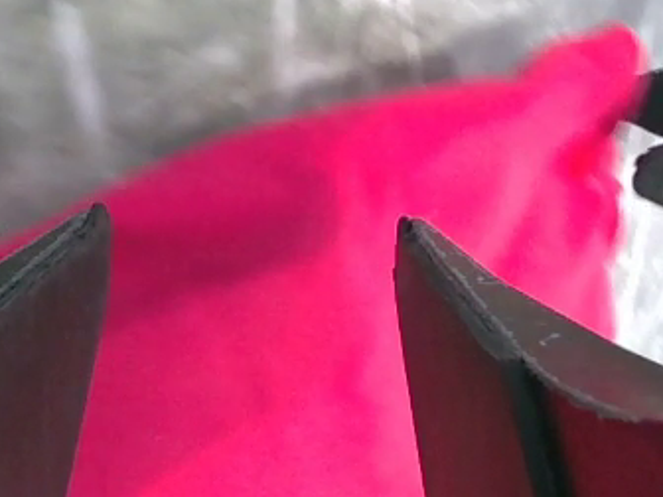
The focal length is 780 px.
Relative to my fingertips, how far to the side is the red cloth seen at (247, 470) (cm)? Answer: 0.2 to the left
